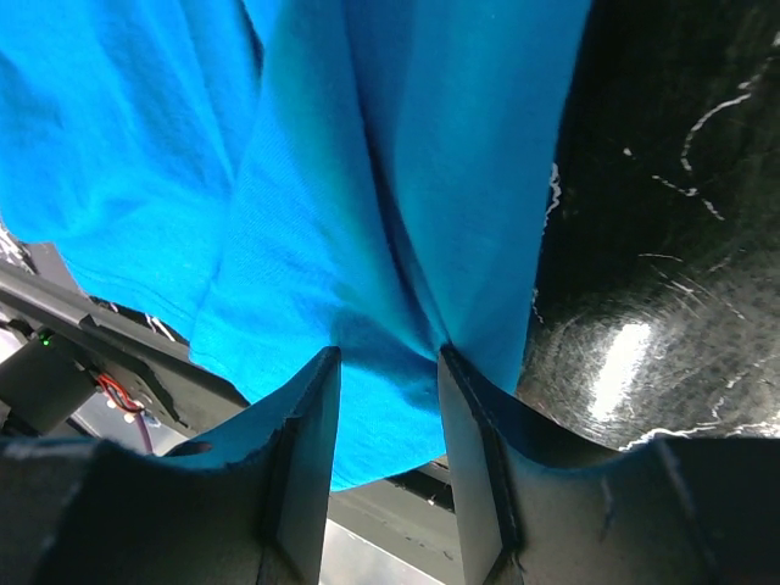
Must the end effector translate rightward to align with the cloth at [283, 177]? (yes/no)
no

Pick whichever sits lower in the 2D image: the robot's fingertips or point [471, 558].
point [471, 558]

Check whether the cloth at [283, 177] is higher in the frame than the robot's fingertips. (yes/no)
yes

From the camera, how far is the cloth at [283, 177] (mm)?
117 mm

